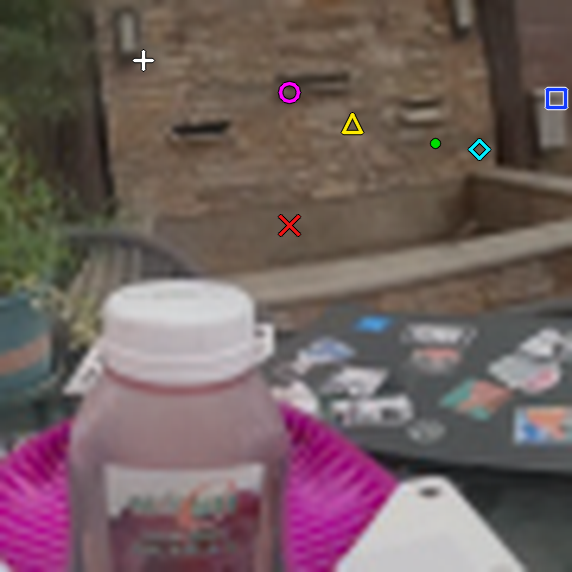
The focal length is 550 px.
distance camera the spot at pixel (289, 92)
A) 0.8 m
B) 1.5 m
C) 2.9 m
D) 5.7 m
C
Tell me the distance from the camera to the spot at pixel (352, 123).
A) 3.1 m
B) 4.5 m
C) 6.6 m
A
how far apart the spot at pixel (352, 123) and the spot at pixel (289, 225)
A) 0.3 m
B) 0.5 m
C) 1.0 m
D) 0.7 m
D
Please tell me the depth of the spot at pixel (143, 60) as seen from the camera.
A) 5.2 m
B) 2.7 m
B
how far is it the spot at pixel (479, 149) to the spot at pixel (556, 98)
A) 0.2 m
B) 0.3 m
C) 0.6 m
C
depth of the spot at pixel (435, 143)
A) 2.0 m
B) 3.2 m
B
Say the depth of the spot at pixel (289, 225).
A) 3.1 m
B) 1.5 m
A
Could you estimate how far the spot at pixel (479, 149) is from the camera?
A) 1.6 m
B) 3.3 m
B
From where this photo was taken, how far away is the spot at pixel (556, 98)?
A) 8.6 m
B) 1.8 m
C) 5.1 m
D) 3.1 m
D
